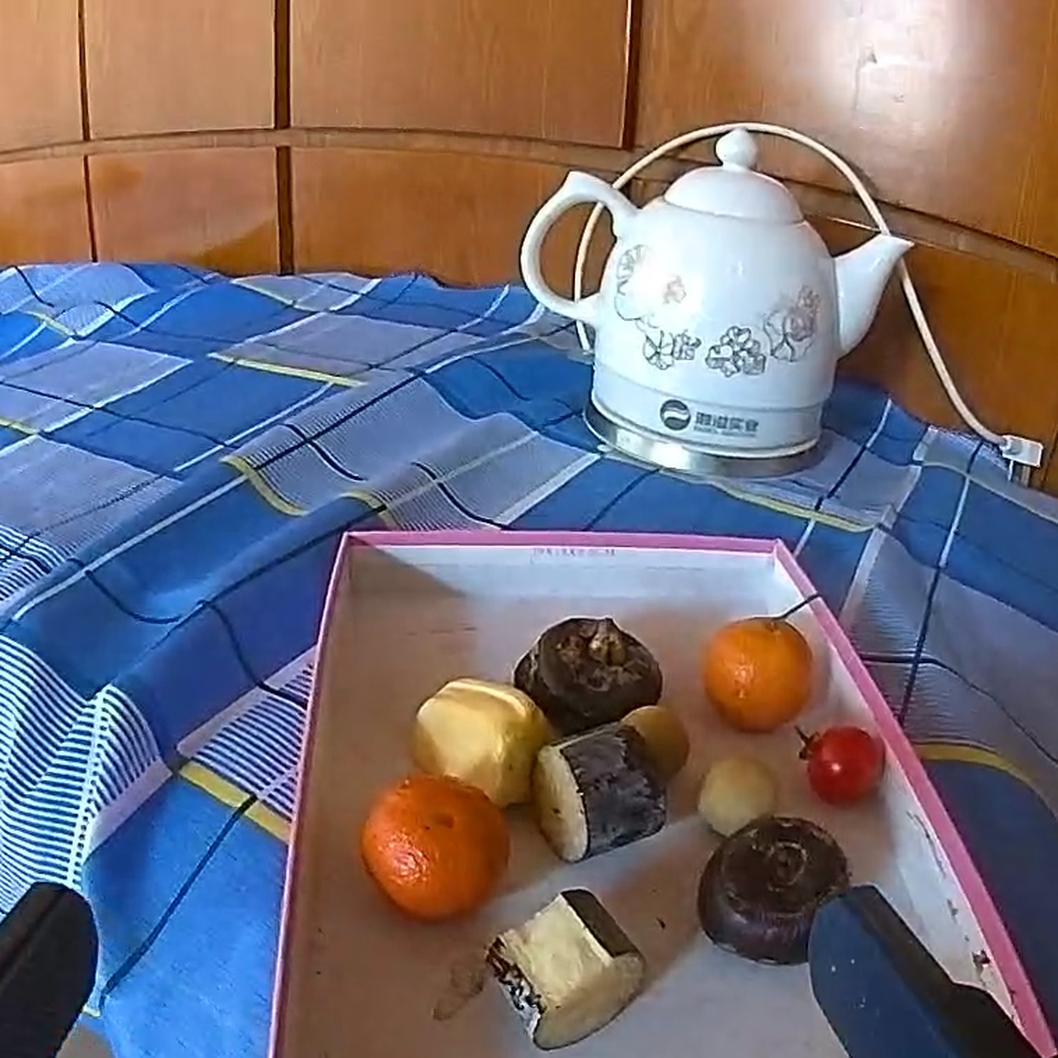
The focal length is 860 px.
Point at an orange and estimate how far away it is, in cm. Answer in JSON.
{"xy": [438, 845], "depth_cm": 21.2}
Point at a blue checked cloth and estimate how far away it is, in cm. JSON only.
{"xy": [35, 542], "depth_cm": 39.3}
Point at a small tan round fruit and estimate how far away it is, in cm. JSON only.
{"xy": [740, 787], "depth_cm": 24.6}
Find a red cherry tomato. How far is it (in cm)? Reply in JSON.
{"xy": [842, 757], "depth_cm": 25.7}
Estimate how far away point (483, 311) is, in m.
0.719
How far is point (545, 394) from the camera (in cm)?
55.4
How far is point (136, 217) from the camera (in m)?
0.942
